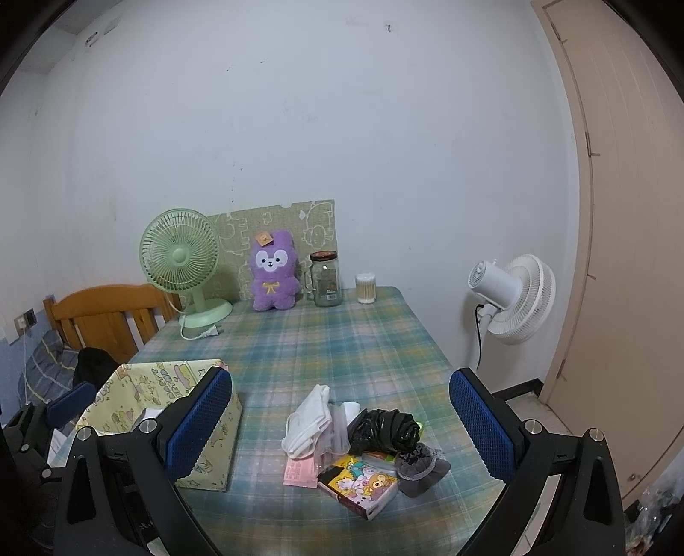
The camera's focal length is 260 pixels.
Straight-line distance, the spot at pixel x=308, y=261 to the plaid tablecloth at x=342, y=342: 33.7 cm.
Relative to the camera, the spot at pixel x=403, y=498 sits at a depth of 21.3 cm.
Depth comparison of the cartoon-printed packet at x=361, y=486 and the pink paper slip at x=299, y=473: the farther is the pink paper slip.
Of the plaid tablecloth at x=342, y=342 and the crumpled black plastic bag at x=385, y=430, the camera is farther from the plaid tablecloth.
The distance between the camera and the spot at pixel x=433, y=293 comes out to 85.3 cm.
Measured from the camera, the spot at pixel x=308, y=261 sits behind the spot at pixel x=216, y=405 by 69.9 cm.
